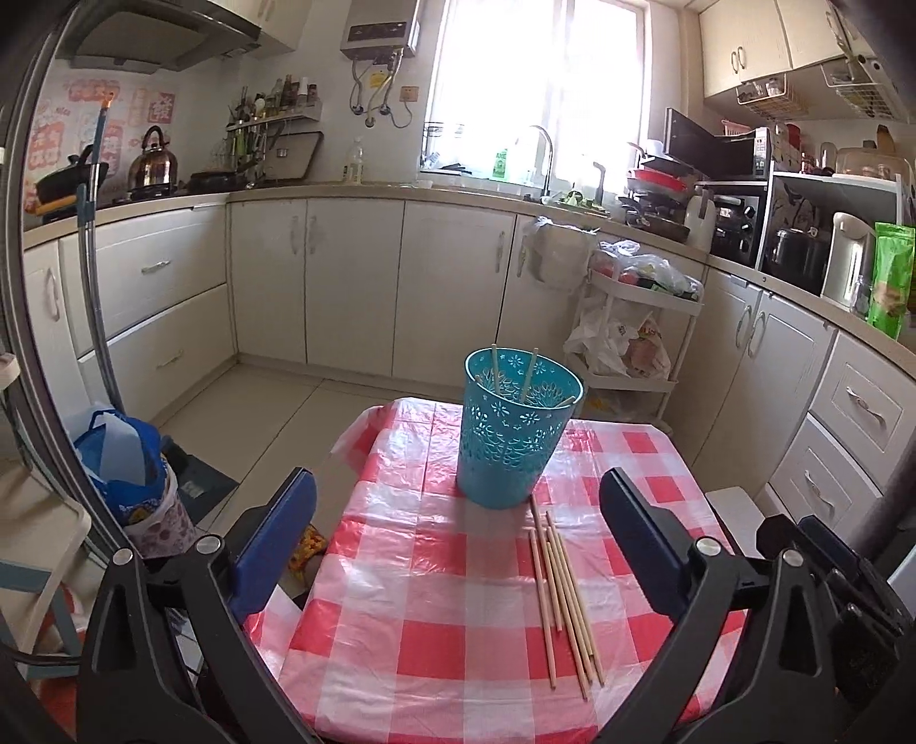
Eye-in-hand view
**Could you tell me how long the teal cut-out basket is in the real world?**
about 19 cm

**What's the minimum gripper opening that fits around the teal cut-out basket?**
about 11 cm

**Give me the range from the camera to the teal cut-out basket.**
about 34 cm

**Estimate how far the wooden chopstick at (539, 525) lies from the teal cut-out basket at (510, 440) in the physical scene.**
about 12 cm

**Give the depth of the wooden chopstick at (539, 525) relative to the camera.**
about 37 cm

